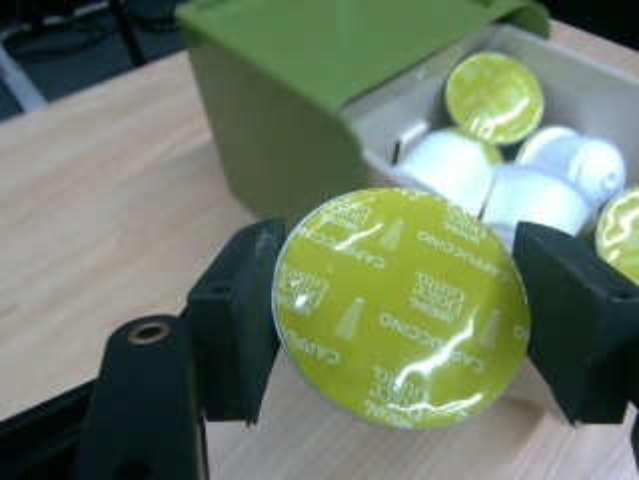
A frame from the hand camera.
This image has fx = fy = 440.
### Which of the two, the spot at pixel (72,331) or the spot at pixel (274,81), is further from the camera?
The farther one is the spot at pixel (72,331).

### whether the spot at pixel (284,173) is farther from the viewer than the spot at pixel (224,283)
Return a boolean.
true

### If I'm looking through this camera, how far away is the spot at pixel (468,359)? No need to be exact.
It's roughly 0.08 m from the lens.

